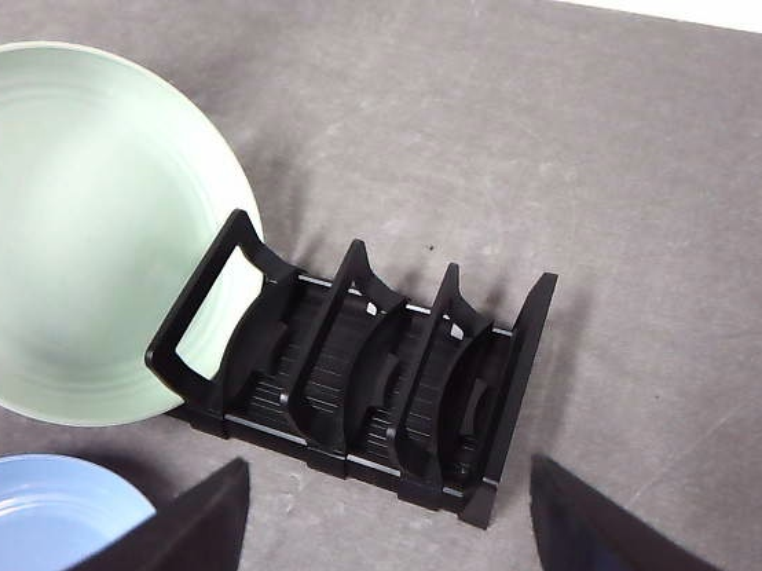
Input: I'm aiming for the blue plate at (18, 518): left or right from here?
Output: The blue plate at (18, 518)? left.
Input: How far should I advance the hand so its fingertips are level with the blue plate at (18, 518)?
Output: About 0.179 m, forward only.
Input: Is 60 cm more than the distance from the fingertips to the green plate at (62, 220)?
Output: Yes.
